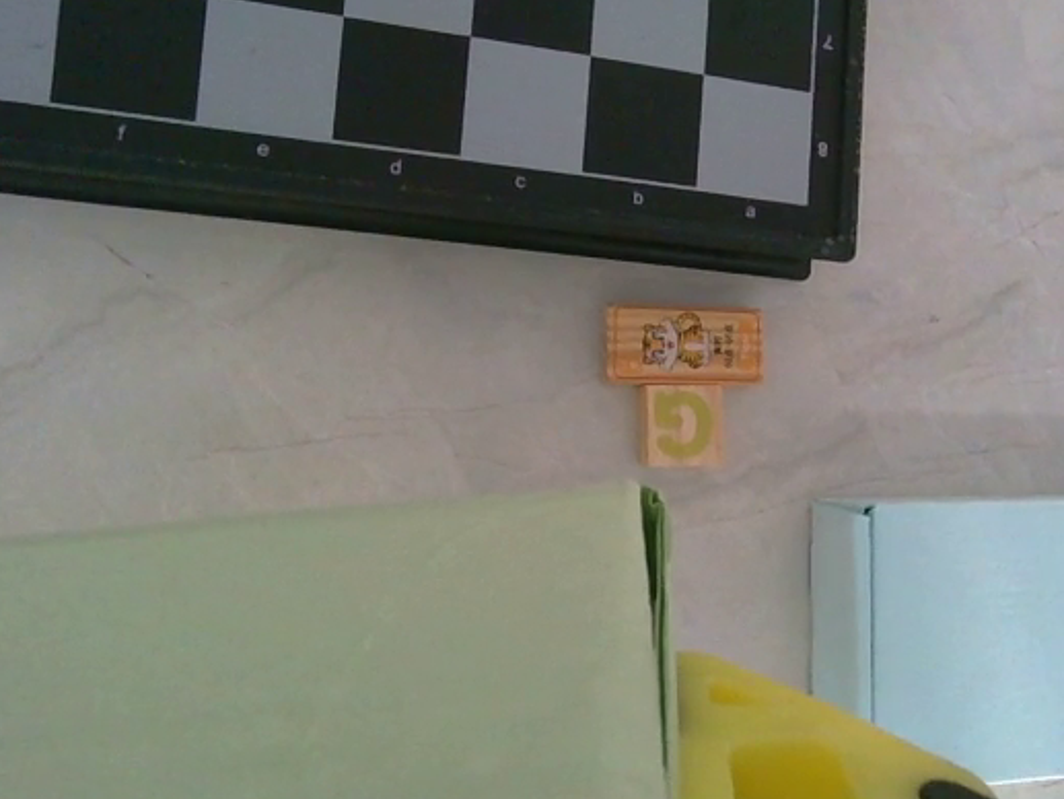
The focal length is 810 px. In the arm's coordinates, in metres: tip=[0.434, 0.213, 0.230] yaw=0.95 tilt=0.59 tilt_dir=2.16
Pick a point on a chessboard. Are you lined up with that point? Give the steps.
Chessboard: at (392, 58)
Going straight down, the gripper lands at: (506, 541)
Error right in the image ≈ -0.041 m
Error up in the image ≈ 0.157 m
Image right, in the arm's axes = (cos(yaw), sin(yaw)) = (cos(0.95), sin(0.95)) = (0.582, 0.813)
Image up, in the arm's axes = (-sin(yaw), cos(yaw)) = (-0.813, 0.582)
Move = error right * image right + error up * image up = -0.041 * (0.582, 0.813) + 0.157 * (-0.813, 0.582) = (-0.152, 0.058) m
Target = tip + move = (0.434, 0.213) + (-0.152, 0.058) = (0.282, 0.271) m
Distance to move = sqrt((-0.152)^2 + 0.058^2) = 0.163 m
Lined up (within 0.02 m)? 0.163 >= 0.02, so no
